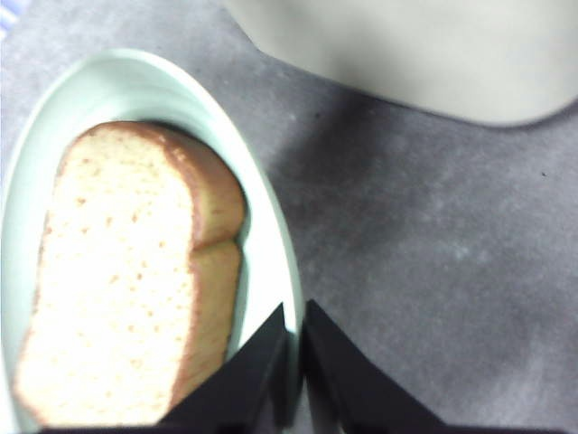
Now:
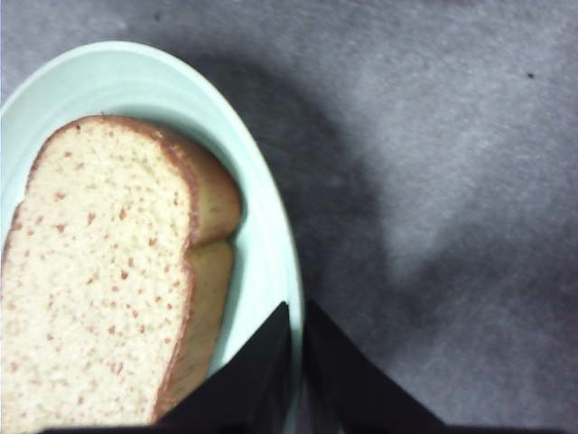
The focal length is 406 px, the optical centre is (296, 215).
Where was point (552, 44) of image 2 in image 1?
[555, 160]
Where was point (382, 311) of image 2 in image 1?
[450, 294]
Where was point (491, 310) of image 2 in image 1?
[516, 296]
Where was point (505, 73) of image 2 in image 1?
[529, 171]
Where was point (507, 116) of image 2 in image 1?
[529, 193]
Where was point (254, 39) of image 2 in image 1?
[380, 135]
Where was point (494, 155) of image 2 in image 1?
[521, 213]
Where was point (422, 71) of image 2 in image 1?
[482, 165]
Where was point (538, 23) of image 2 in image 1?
[549, 148]
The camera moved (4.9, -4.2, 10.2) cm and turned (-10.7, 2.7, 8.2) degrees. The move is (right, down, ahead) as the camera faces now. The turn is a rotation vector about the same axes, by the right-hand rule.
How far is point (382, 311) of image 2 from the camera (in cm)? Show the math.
Match in image 1: (450, 294)
Lens distortion: small
Without the rotation = (450, 294) rotated by (10.7, -2.7, -8.2) degrees = (431, 196)
Shift in y = 196 - 311 = -115 px
Pixels from centre = 196 - 215 = -19 px
Depth = (focal length × move down - pixels from centre × move ahead) / shift = (406 × (-4.2) - (-19) × 10.2) / (-115) = (-1705.2 - (-193.8)) / (-115) = -1511.4 / (-115) = 13.1 cm
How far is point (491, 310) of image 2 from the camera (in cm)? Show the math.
Match in image 1: (516, 296)
Lens distortion: small
Without the rotation = (516, 296) rotated by (10.7, -2.7, -8.2) degrees = (493, 189)
Shift in y = 189 - 310 = -121 px
Pixels from centre = 189 - 215 = -26 px
Depth = (focal length × move down - pixels from centre × move ahead) / shift = (406 × (-4.2) - (-26) × 10.2) / (-121) = (-1705.2 - (-265.2)) / (-121) = -1440 / (-121) = 11.9 cm
